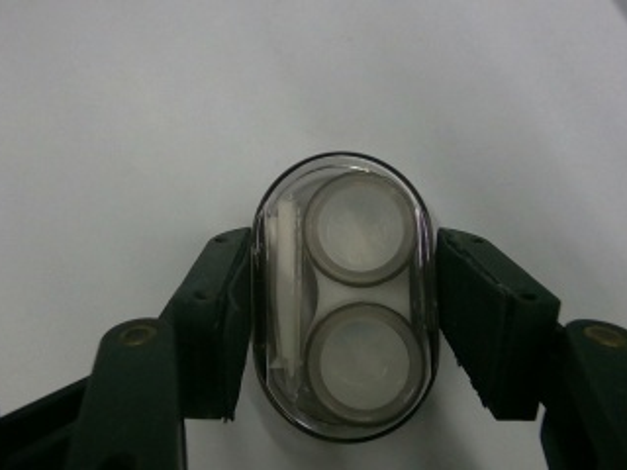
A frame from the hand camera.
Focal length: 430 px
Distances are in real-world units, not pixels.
So how far is the spot at pixel (559, 151) from the spot at pixel (226, 355)? No need to be exact. -> 4in.
How far does the spot at pixel (251, 65) lie from the point of view of this shot? No need to be exact. -> 5in.
Which one's nearer, the spot at pixel (226, 355) or the spot at pixel (48, 134)? -> The spot at pixel (226, 355).
Under 3.2in from the camera, the spot at pixel (537, 277)? Return a boolean. -> False
Would you say the spot at pixel (169, 339) or the spot at pixel (547, 143) is farther from the camera? -> The spot at pixel (547, 143).
What depth would a depth sensor at the camera report for the spot at pixel (559, 151)? No need to be exact. -> 5in.
how far between the spot at pixel (537, 277) and the spot at pixel (169, 339)
No need to be exact. -> 4in.
So how far is the spot at pixel (547, 143) from the spot at pixel (251, 65)? No need to be exact. -> 3in.
